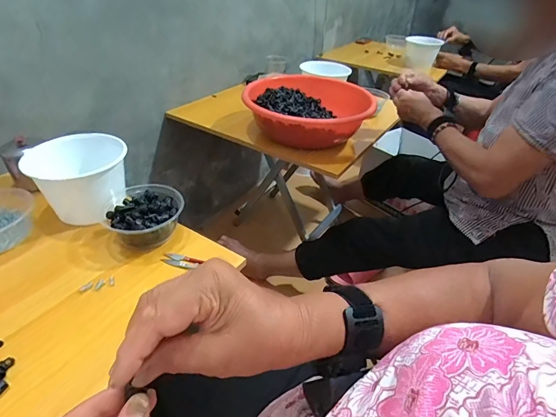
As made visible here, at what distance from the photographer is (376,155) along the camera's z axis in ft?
4.747

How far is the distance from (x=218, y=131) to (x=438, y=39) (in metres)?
1.168

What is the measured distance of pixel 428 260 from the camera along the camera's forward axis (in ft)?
3.046

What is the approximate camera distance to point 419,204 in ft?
4.487

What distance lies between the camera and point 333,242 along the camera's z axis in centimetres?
99.8

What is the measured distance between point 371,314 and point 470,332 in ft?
0.231

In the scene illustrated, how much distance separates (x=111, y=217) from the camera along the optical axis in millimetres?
586

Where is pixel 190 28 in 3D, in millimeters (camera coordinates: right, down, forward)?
(-260, -534, 1041)

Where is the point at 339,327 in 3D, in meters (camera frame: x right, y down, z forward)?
(0.046, 0.088, 0.259)

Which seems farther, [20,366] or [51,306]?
[51,306]

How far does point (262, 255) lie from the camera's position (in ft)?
3.650

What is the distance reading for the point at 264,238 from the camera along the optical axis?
147.5cm

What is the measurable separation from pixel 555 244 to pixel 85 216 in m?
0.952

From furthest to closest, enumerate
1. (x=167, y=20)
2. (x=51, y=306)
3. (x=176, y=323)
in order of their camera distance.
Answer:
(x=167, y=20) > (x=51, y=306) > (x=176, y=323)

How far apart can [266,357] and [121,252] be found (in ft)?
1.424

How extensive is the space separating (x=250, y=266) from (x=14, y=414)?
798 mm

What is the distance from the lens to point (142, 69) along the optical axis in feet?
3.107

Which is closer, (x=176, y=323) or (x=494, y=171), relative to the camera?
(x=176, y=323)

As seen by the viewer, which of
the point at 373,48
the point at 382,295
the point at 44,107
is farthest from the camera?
the point at 373,48

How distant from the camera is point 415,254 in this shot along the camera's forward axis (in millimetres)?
935

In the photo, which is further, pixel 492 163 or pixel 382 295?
pixel 492 163

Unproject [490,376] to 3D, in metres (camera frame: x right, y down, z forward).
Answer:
(0.111, 0.088, 0.183)

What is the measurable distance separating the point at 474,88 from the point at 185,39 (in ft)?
4.866
